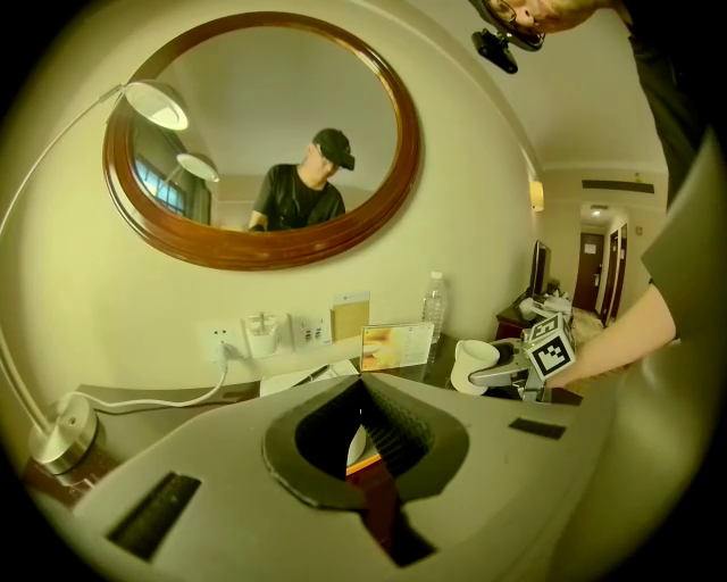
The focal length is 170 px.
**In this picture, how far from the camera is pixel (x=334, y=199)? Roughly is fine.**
The camera is 13 in from pixel (x=334, y=199).

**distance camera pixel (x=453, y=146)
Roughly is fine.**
It's 20 in away.

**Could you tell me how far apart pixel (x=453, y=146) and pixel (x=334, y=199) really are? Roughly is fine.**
roughly 23 in

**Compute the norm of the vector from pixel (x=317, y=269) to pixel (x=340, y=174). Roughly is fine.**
Somewhere around 8 in.

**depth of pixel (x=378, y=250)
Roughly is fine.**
Close to 17 in.

